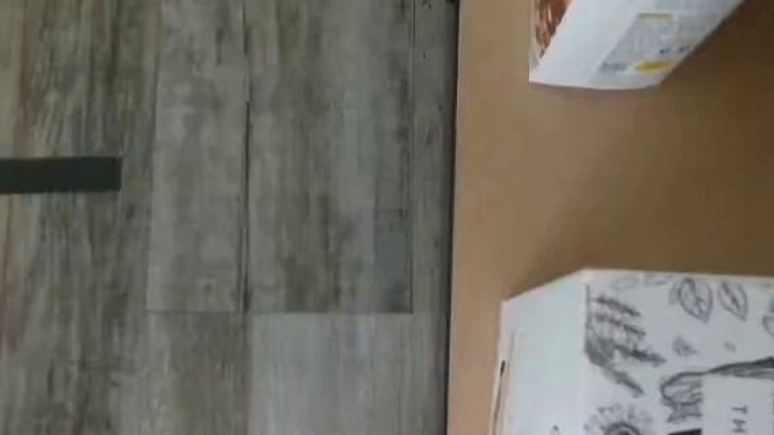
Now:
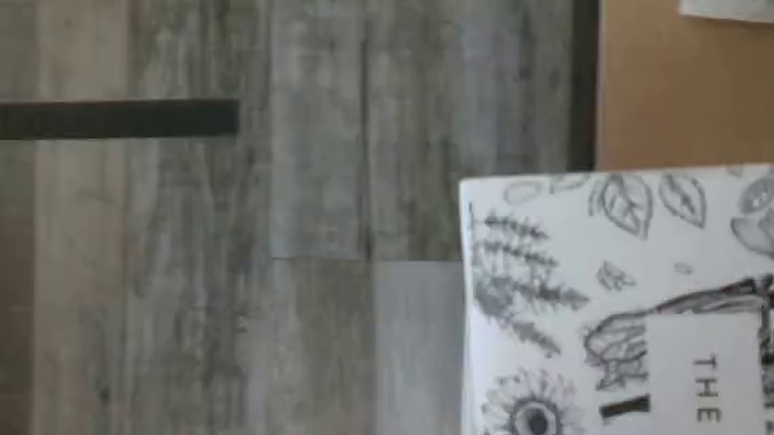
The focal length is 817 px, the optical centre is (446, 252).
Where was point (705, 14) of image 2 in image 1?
[547, 81]
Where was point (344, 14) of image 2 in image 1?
[229, 77]
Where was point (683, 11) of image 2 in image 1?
[530, 79]
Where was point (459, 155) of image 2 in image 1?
[337, 209]
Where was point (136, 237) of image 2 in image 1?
[13, 289]
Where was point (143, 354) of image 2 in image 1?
[14, 406]
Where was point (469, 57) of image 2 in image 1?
[349, 119]
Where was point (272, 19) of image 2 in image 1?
[159, 81]
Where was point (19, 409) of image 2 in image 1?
out of view
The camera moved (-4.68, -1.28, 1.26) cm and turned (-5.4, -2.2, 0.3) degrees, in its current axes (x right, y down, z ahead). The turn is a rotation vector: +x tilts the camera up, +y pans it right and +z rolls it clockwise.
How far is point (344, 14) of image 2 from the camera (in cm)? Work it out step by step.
Same point in image 1: (229, 77)
Lens distortion: small
With the camera's turn undone = (229, 77) rotated by (5.4, 2.2, -0.3) degrees = (256, -2)
Shift in x = 256 - 344 = -88 px
Pixels from centre = 256 - 446 = -190 px
Depth = (focal length × move right - pixels from centre × move ahead) / shift = (817 × (-4.68) - (-190) × 1.26) / (-88) = (-3823.56 - (-239.4)) / (-88) = -3584.16 / (-88) = 40.7 cm
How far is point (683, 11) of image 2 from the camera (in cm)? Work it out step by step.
Same point in image 1: (530, 79)
Lens distortion: small
With the camera's turn undone = (530, 79) rotated by (5.4, 2.2, -0.3) degrees = (563, -5)
Shift in x = 563 - 683 = -120 px
Pixels from centre = 563 - 446 = 117 px
Depth = (focal length × move right - pixels from centre × move ahead) / shift = (817 × (-4.68) - 117 × 1.26) / (-120) = (-3823.56 - 147.42) / (-120) = -3970.98 / (-120) = 33.1 cm
